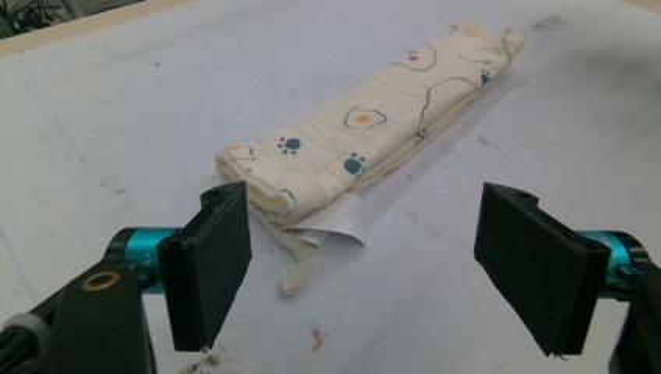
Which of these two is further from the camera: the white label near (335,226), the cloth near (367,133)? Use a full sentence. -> Of the white label near (335,226) and the cloth near (367,133), the one farther from the camera is the cloth.
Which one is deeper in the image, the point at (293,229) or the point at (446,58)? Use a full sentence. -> Between the point at (446,58) and the point at (293,229), the one lying at greater depth is the point at (446,58).
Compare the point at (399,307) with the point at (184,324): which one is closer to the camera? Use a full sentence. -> In this photo, of the point at (399,307) and the point at (184,324), the one closer to the camera is the point at (184,324).
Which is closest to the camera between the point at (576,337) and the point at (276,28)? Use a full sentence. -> Comparing how far the point at (576,337) and the point at (276,28) are from the camera, the nearer is the point at (576,337).
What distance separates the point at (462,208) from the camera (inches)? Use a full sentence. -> Measured from the camera, the point at (462,208) is 8.6 inches away.
